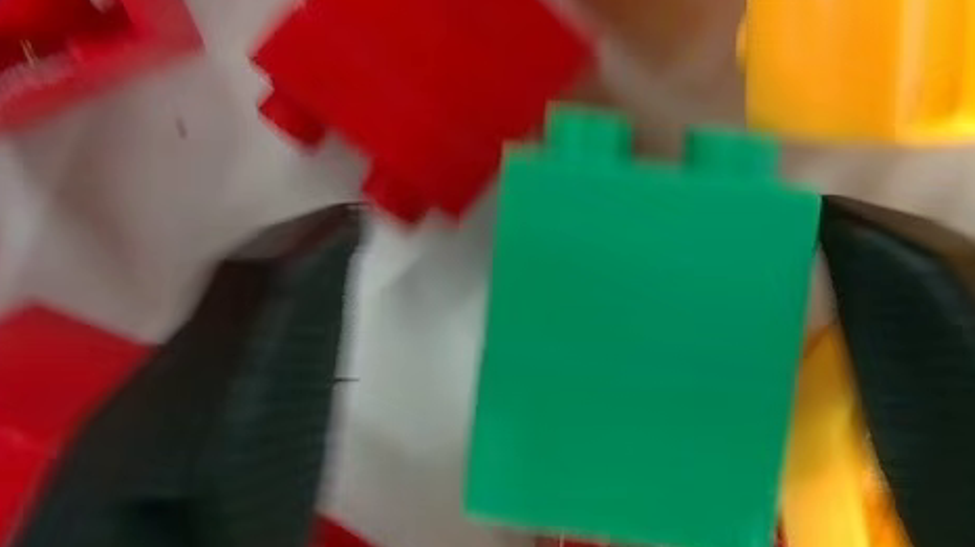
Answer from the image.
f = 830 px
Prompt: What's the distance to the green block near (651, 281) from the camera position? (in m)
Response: 0.088 m

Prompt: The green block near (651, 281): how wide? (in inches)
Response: 1.3 in

